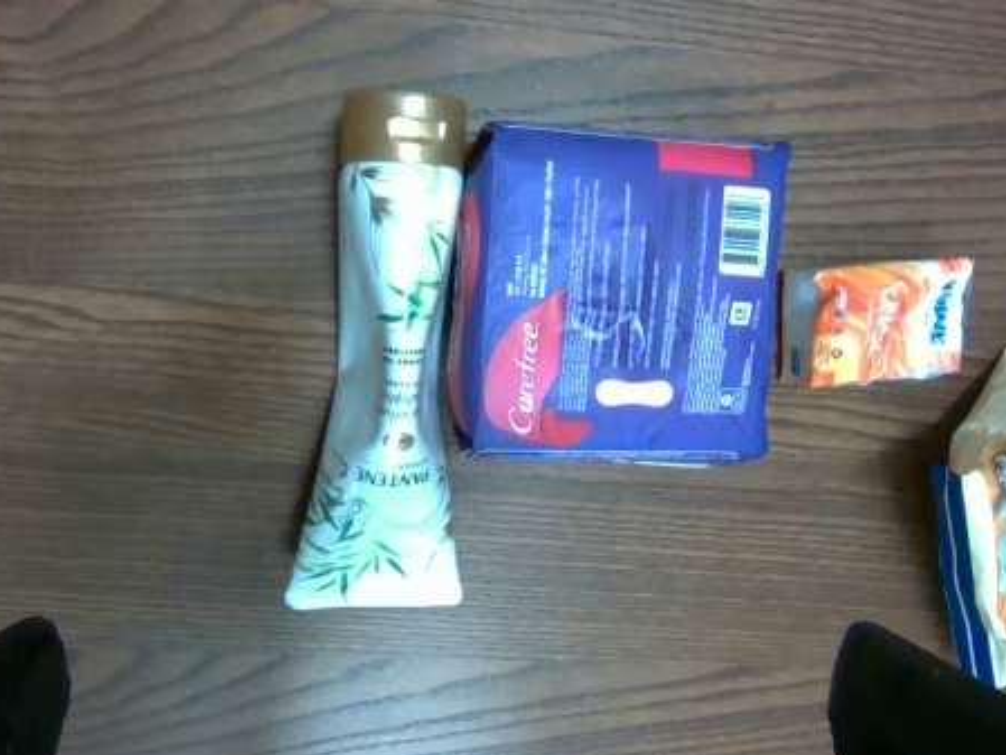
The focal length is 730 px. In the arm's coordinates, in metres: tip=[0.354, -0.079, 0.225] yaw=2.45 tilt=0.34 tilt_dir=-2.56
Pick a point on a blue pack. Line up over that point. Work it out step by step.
Blue pack: pixel (612, 310)
Going straight down, the gripper lands at: (384, 430)
Error right in the image ≈ 0.082 m
Error up in the image ≈ 0.046 m
Image right, in the arm's axes = (cos(yaw), sin(yaw)) = (cos(2.45), sin(2.45)) = (-0.770, 0.638)
Image up, in the arm's axes = (-sin(yaw), cos(yaw)) = (-0.638, -0.770)
Move = error right × image right + error up × image up = 0.082 × (-0.770, 0.638) + 0.046 × (-0.638, -0.770) = (-0.092, 0.017) m
New position = tip + move = (0.354, -0.079) + (-0.092, 0.017) = (0.262, -0.062) m
Length of the move = √((-0.092)² + 0.017²) = 0.094 m
Lined up to begin with (within 0.02 m)? 0.094 ≥ 0.02, so no
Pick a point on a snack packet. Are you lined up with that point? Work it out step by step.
Snack packet: pixel (872, 328)
Going straight down, the gripper lands at: (384, 430)
Error right in the image ≈ 0.208 m
Error up in the image ≈ 0.041 m
Image right, in the arm's axes = (cos(yaw), sin(yaw)) = (cos(2.45), sin(2.45)) = (-0.770, 0.638)
Image up, in the arm's axes = (-sin(yaw), cos(yaw)) = (-0.638, -0.770)
Move = error right × image right + error up × image up = 0.208 × (-0.770, 0.638) + 0.041 × (-0.638, -0.770) = (-0.186, 0.101) m
New position = tip + move = (0.354, -0.079) + (-0.186, 0.101) = (0.168, 0.022) m
Length of the move = √((-0.186)² + 0.101²) = 0.212 m
Lined up (within 0.02 m)? 0.212 ≥ 0.02, so no
